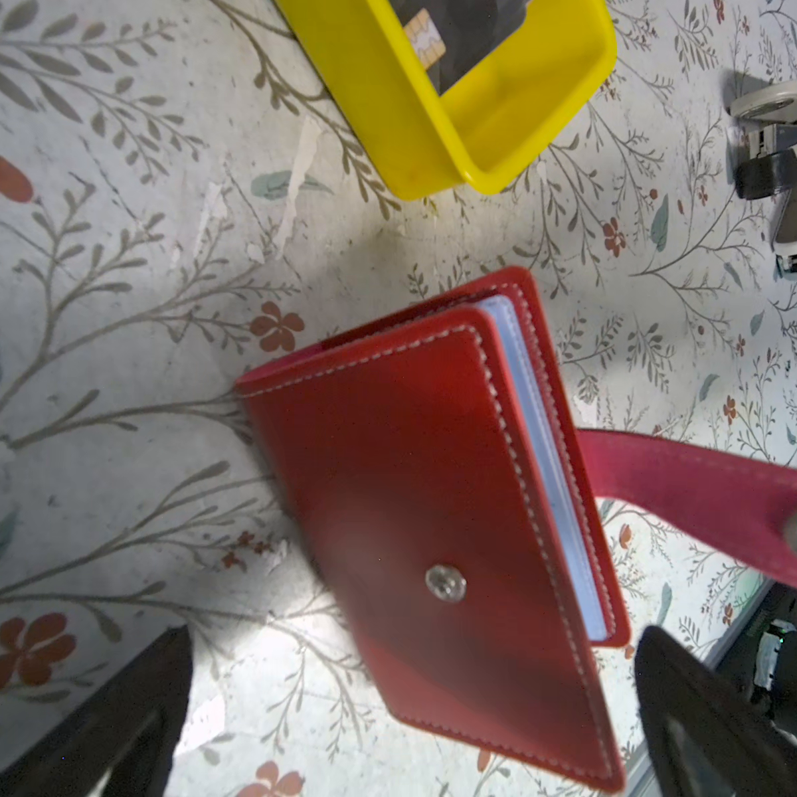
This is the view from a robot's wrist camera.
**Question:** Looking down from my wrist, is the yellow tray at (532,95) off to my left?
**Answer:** no

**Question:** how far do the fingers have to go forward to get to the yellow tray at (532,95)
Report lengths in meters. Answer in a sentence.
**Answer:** Along where the gripper points, the separation between its tips and the yellow tray at (532,95) is 0.121 meters.

